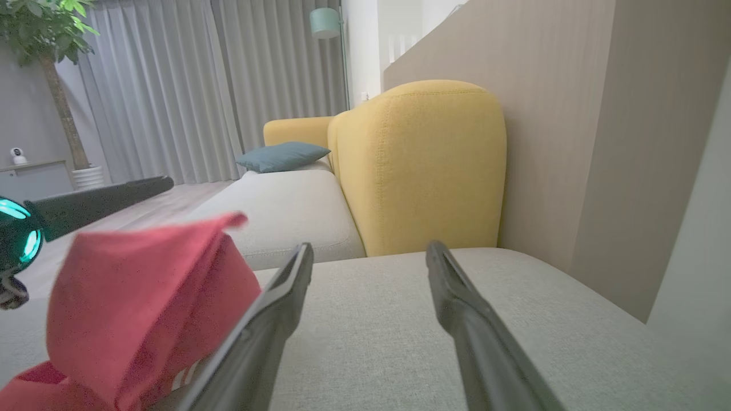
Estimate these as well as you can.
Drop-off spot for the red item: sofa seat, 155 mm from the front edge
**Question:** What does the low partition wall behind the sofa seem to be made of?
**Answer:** It seems to be made of wood or a wood-look panel.

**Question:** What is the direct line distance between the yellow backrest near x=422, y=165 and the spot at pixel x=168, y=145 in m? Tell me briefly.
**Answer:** Close to 3.861m.

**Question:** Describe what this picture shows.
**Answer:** A gripper reaches over a light grey sofa with a yellow back, with a red cloth-like item on the left and curtains and a potted plant in the background.

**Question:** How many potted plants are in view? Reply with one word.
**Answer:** One

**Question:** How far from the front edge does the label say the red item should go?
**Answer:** The label says it should go 155 mm from the front edge.

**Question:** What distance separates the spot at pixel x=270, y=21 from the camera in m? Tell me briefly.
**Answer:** Around 3.154m.

